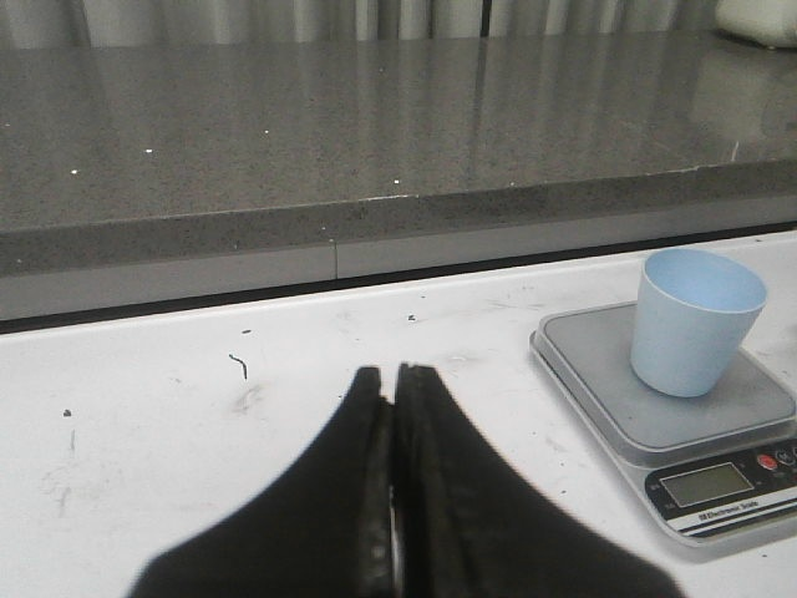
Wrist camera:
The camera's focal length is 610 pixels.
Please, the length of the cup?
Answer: 0.100 meters
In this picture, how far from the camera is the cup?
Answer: 0.372 meters
